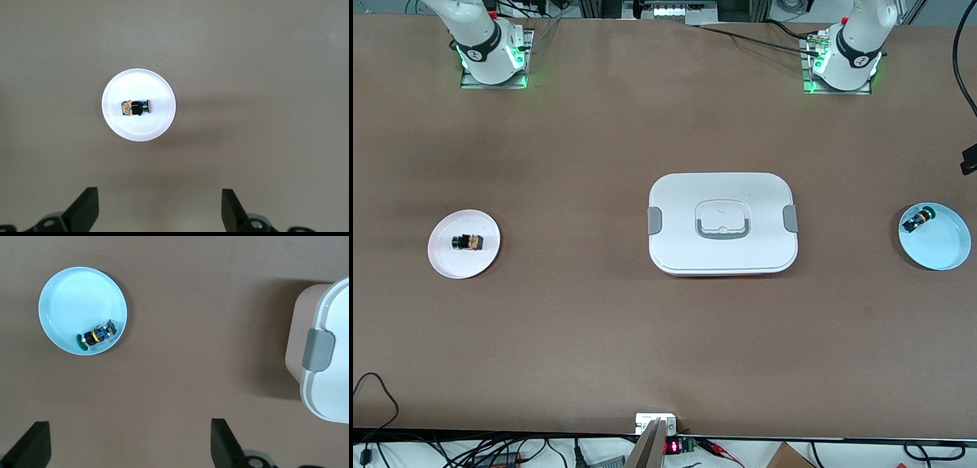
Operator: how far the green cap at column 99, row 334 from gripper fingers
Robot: 39.3 cm
